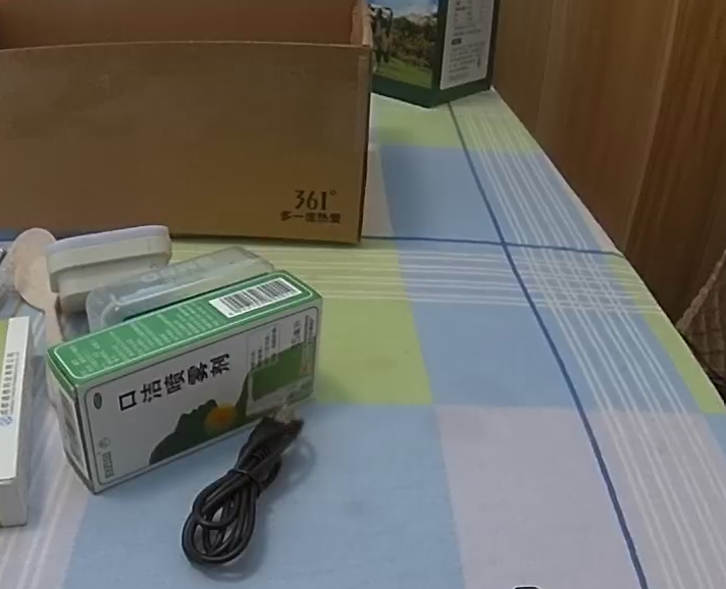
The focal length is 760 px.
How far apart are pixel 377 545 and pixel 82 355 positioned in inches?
5.30

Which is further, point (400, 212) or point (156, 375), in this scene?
point (400, 212)

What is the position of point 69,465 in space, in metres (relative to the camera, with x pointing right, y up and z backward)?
(-0.123, -0.070, -0.298)

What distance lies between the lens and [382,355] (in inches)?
15.42

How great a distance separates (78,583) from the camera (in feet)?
0.81

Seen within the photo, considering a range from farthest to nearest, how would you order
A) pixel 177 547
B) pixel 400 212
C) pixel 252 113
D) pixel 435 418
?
pixel 400 212
pixel 252 113
pixel 435 418
pixel 177 547

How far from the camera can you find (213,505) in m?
0.27

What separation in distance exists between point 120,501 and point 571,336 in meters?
0.26

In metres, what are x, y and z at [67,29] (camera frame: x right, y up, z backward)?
(-0.246, 0.240, -0.602)

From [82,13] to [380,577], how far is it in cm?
53.9

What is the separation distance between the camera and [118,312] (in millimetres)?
309

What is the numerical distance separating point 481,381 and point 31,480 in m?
0.22

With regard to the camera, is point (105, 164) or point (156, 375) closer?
point (156, 375)

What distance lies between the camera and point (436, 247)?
50.3 centimetres

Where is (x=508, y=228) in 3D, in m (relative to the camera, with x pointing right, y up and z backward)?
(0.103, 0.048, -0.536)

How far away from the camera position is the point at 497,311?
1.440ft

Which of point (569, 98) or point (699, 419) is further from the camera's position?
point (569, 98)

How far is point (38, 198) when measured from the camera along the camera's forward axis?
463 mm

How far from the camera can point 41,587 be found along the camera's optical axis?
241 millimetres

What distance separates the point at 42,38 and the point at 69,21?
1.19 inches

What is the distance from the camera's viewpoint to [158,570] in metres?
0.26

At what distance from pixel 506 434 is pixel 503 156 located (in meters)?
0.37

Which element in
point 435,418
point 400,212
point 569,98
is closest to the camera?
point 435,418
